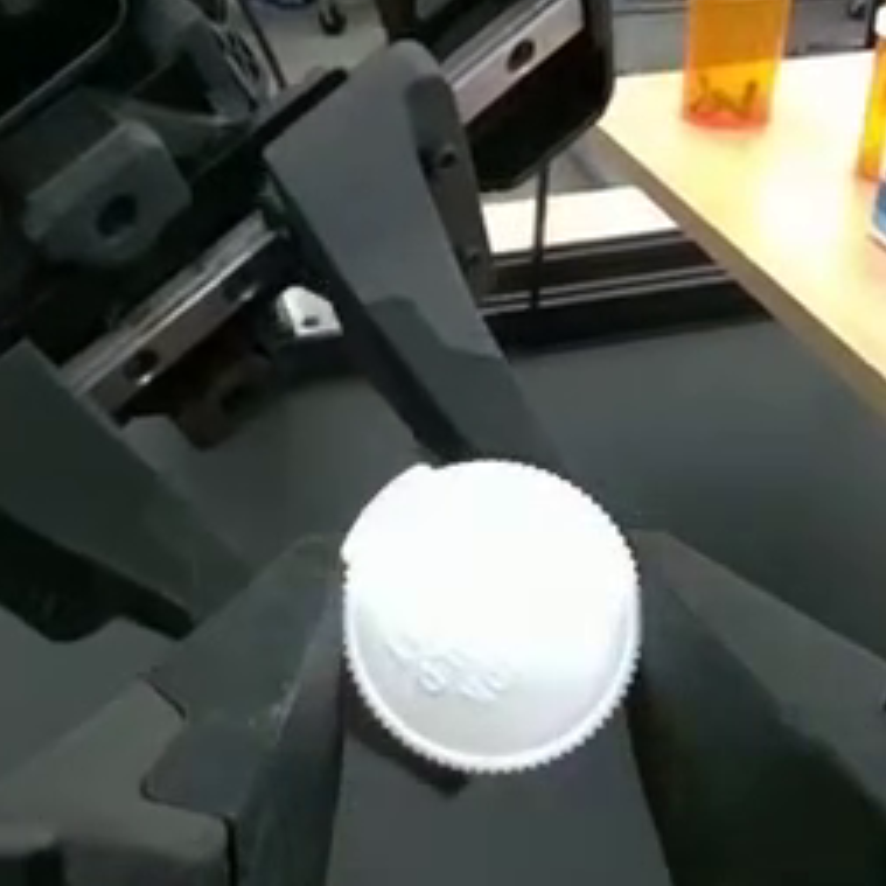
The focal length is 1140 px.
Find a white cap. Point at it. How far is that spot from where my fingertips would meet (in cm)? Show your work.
Where the fingertips would meet: pixel (476, 575), depth ≈ 10.9 cm
White cap: pixel (492, 618), depth ≈ 9.7 cm
Ahead = object depth - fingertip depth = 9.7 - 10.9 = -1.2 cm
Right of the fingertips ≈ 0.0 cm
Down from the fingertips ≈ 0.2 cm
Total distance = √(ahead² + right² + down²) = √((-1.2)² + 0.0² + 0.2²) = 1.2 cm
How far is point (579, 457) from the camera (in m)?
0.533
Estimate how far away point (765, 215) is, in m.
0.405
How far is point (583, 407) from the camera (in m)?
0.567
